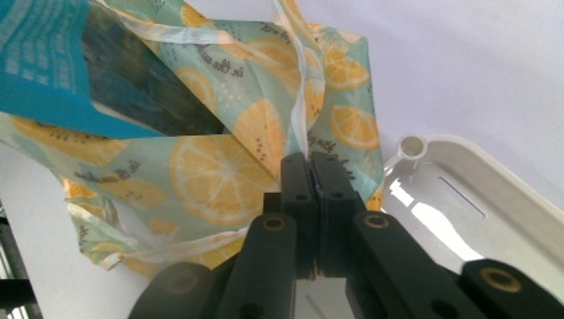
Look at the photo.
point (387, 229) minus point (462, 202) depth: -117 mm.
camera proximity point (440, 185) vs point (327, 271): Point (327, 271).
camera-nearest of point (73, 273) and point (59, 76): Point (59, 76).
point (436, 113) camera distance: 207 mm.
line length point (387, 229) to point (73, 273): 302 mm.
